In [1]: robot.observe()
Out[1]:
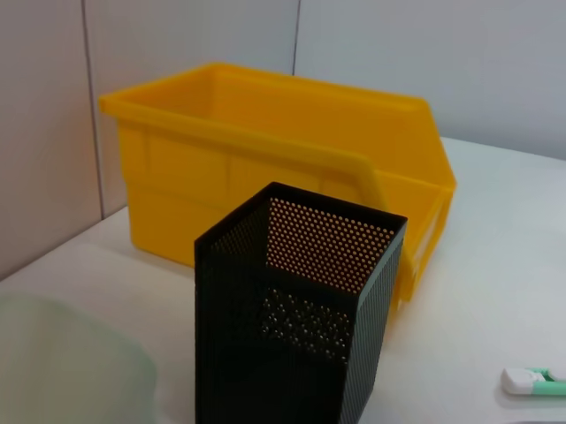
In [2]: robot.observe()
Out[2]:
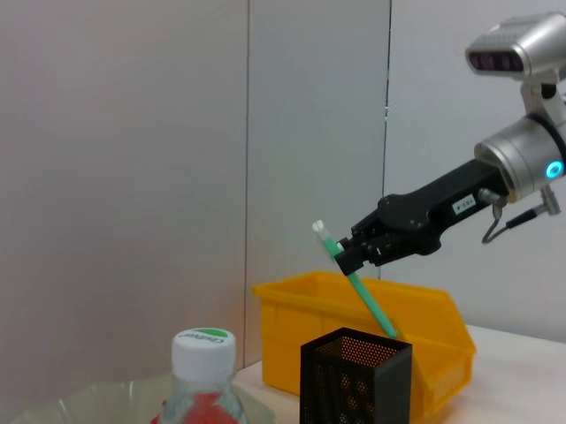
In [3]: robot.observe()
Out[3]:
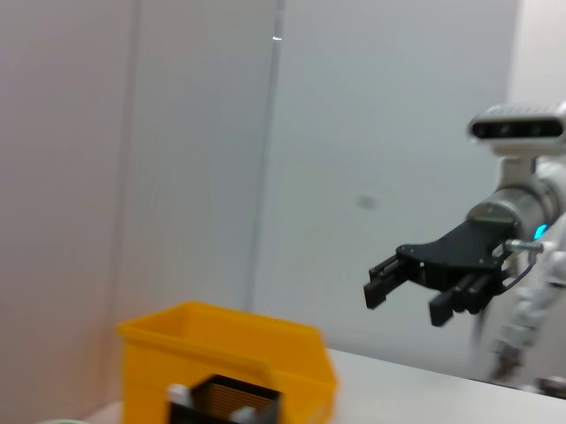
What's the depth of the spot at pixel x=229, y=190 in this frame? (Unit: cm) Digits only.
88.1
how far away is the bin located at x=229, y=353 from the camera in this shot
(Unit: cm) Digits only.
52.4
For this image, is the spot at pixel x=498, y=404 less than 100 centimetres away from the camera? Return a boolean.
true
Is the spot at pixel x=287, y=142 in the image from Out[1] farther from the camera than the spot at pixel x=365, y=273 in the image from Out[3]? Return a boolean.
false
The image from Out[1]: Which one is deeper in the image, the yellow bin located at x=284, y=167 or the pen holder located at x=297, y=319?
yellow bin
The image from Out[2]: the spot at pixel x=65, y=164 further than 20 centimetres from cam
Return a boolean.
true
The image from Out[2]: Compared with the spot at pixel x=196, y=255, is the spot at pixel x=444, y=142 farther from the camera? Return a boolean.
true
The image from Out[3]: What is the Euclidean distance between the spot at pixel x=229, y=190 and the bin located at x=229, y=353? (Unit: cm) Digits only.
39.8
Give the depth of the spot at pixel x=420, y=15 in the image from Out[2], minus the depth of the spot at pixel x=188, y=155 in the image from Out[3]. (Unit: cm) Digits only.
20.3
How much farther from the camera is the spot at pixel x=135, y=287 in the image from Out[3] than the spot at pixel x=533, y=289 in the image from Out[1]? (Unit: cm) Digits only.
27.4
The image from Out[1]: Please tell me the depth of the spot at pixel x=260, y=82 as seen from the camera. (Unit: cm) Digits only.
43.3
